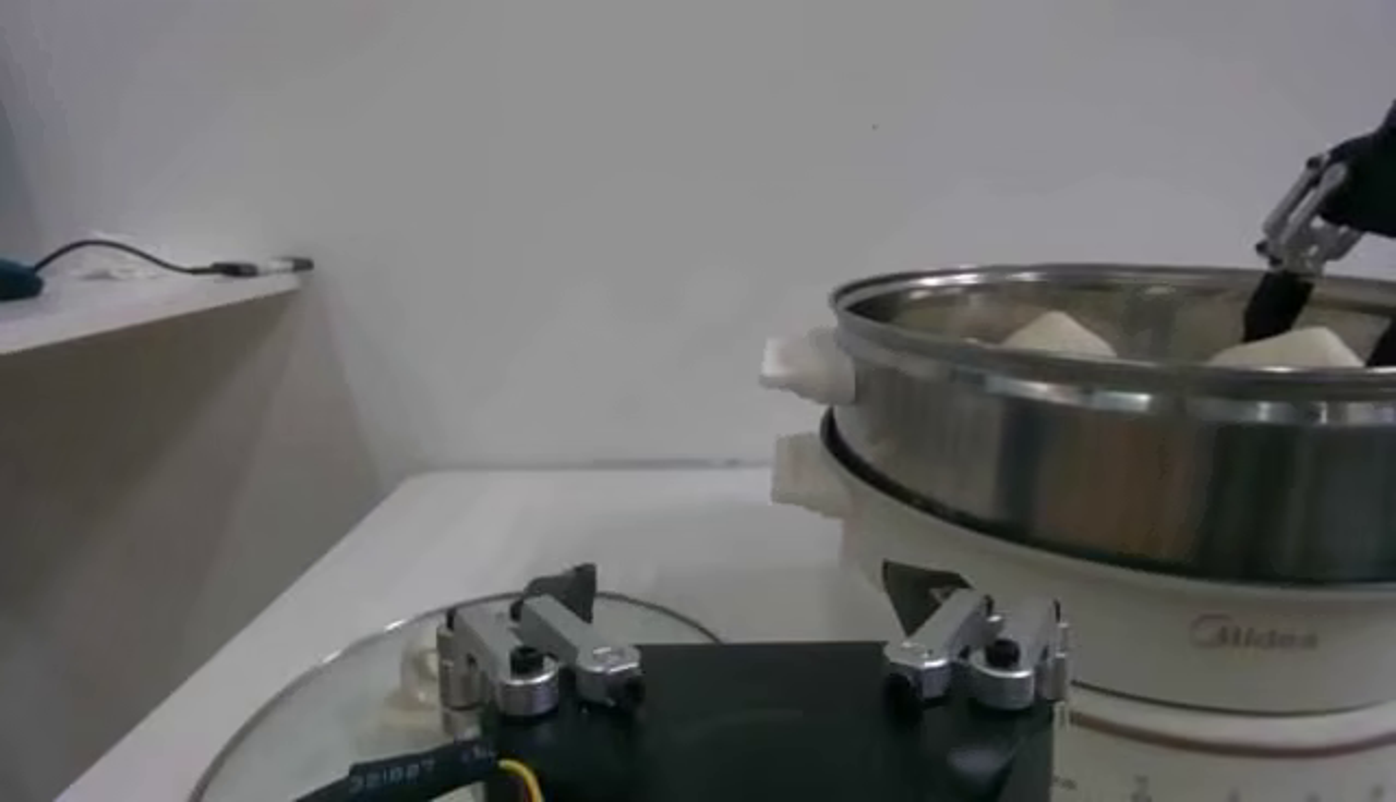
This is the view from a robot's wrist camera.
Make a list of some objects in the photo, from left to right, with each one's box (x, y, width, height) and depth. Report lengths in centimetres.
- glass pot lid: [190, 591, 528, 211], 41.3 cm
- white electric cooker: [772, 434, 624, 368], 25.7 cm
- metal steamer pot: [825, 264, 571, 320], 23.6 cm

